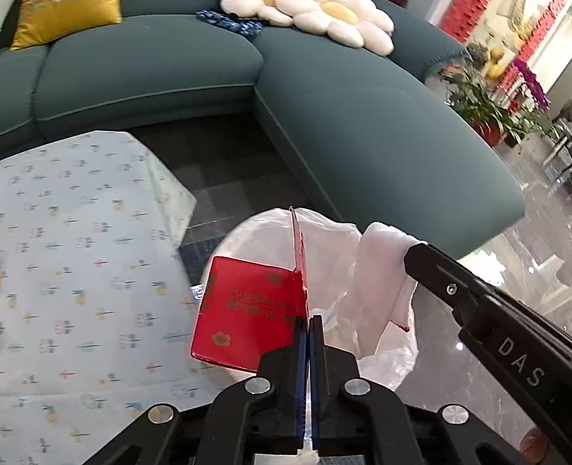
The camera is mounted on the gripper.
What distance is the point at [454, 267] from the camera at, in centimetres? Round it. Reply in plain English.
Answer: 13 cm or so.
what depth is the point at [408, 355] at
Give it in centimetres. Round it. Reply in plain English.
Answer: About 32 cm.
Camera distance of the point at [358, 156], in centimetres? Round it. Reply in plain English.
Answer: That's 66 cm.
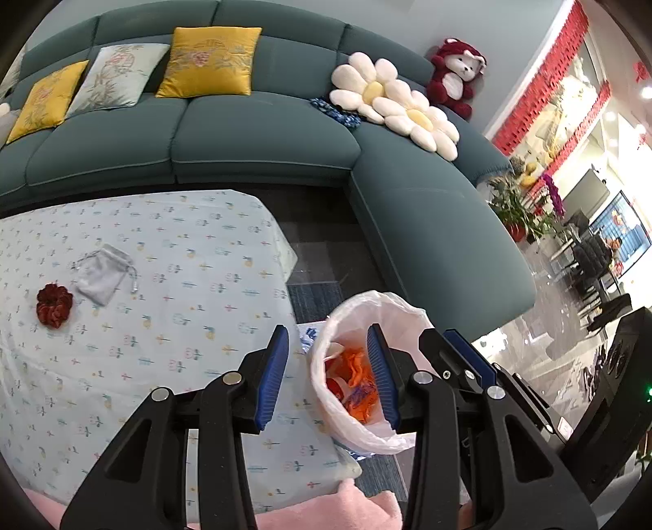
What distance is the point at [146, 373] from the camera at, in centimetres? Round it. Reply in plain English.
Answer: 24 cm or so.
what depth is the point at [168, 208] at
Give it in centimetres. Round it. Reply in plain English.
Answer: About 40 cm.
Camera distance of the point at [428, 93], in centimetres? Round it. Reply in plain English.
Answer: That's 131 cm.
